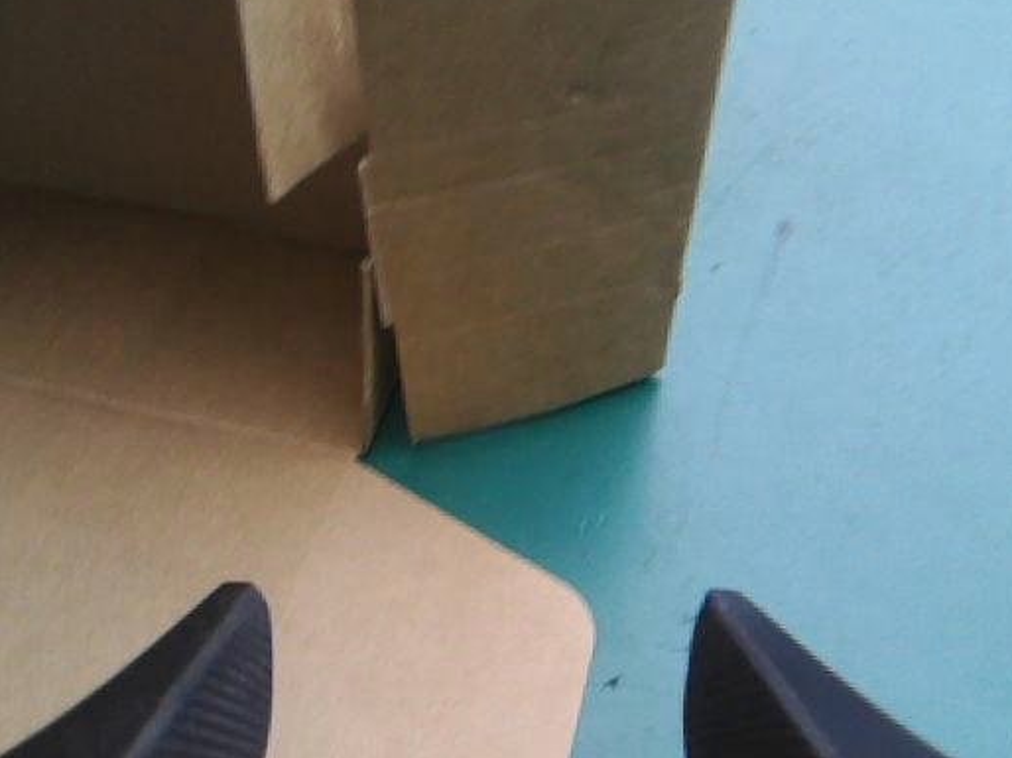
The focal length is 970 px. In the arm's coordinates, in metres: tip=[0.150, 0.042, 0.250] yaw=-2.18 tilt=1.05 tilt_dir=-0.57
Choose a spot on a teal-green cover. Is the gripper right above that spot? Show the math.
Teal-green cover: pixel (904, 268)
Where the gripper would land: below the picture
Offset right in the picture ~ 0.162 m
Offset up in the picture ~ 0.243 m
Picture right, in the arm's axes = (cos(yaw), sin(yaw)) = (cos(-2.18), sin(-2.18)) = (-0.572, -0.820)
Picture up, in the arm's axes = (-sin(yaw), cos(yaw)) = (0.820, -0.572)
Move = offset right * picture right + offset up * picture up = 0.162 * (-0.572, -0.820) + 0.243 * (0.820, -0.572) = (0.107, -0.272) m
New position = tip + move = (0.150, 0.042) + (0.107, -0.272) = (0.257, -0.230) m
Length of the move = sqrt(0.107**2 + (-0.272)**2) = 0.292 m
Lined up (within 0.02 m)? 0.292 >= 0.02, so no
